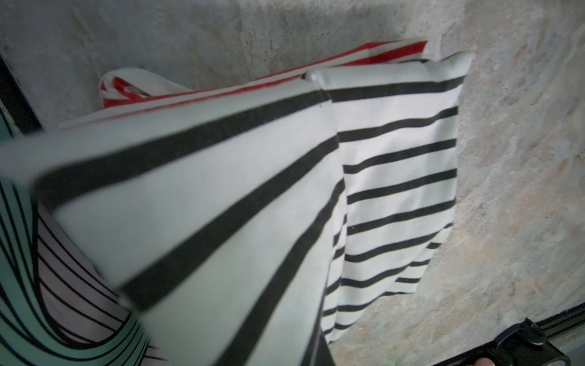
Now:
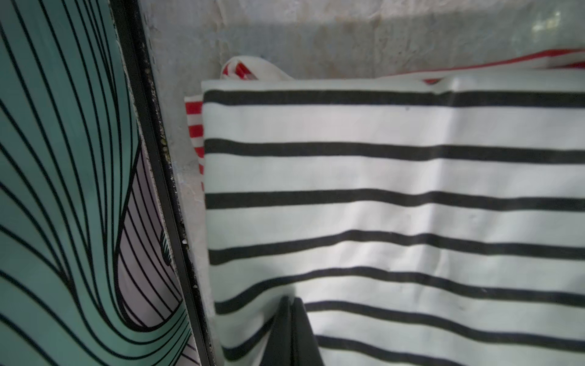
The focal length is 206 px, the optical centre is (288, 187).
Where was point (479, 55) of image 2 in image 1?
[327, 48]
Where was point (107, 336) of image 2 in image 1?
[46, 361]
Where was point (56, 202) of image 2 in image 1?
out of view
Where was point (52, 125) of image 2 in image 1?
out of view
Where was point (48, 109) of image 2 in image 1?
out of view
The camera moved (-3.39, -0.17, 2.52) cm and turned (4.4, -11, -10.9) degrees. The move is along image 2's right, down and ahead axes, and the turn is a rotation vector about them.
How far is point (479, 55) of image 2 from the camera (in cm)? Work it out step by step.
Match in image 1: (327, 48)
Lens distortion: small, but non-square pixels can throw off triangulation
Depth by eye ≈ 10.8 cm
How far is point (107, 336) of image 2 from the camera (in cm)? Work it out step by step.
Match in image 1: (46, 361)
Lens distortion: small, but non-square pixels can throw off triangulation
Depth by eye ≈ 13.9 cm
